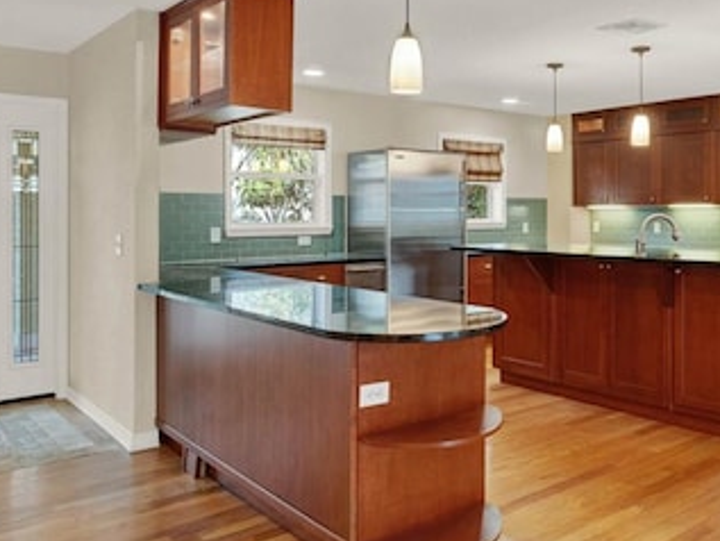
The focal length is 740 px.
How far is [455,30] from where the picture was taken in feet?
14.2

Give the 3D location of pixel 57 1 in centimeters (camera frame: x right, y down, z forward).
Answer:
(-153, -140, 398)

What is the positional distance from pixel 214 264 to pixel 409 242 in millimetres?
1665

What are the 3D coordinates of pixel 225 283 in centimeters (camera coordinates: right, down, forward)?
(-69, 5, 412)

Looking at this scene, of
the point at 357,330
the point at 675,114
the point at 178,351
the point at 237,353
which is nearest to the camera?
the point at 357,330

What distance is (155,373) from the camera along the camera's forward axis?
4.37 metres

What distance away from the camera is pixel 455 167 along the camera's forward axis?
22.3ft

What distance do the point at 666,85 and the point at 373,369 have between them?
4536 mm

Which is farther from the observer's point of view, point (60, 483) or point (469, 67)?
point (469, 67)

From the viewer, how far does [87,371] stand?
5049 mm

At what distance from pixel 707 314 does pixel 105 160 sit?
3624mm

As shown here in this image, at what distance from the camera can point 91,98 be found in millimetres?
4836

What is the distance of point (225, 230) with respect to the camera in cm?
614

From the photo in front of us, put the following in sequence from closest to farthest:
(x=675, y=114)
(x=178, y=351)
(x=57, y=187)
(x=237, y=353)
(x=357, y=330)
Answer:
(x=357, y=330) < (x=237, y=353) < (x=178, y=351) < (x=57, y=187) < (x=675, y=114)

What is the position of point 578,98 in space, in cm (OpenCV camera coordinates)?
(210, -166, 683)

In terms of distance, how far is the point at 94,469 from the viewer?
13.3ft

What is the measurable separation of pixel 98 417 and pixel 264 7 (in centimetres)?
271

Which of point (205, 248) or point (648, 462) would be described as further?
point (205, 248)

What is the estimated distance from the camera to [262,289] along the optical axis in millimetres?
3758

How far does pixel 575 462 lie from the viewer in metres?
3.79

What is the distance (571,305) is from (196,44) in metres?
2.89

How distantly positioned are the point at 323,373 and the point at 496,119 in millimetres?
5572

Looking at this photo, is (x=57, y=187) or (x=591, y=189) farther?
(x=591, y=189)
